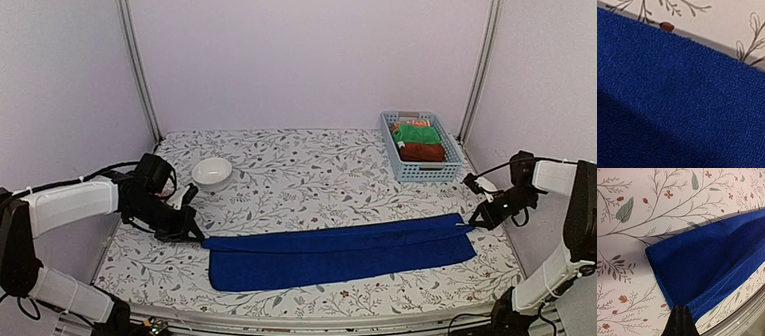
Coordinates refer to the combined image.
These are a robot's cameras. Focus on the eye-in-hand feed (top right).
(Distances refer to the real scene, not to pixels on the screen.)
Question: I want to know how far pixel (x=723, y=59) is from pixel (x=716, y=161). No need to be exact.
Answer: 2 inches

Question: At what distance from the camera does pixel (x=607, y=94) appear? No need to be exact.
Answer: 6 inches

Question: Tell me the distance between the camera and pixel (x=716, y=161). No need to be exact.
Answer: 5 inches

Question: What distance is pixel (x=720, y=84) from the camera at? No need to be exact.
Answer: 6 inches

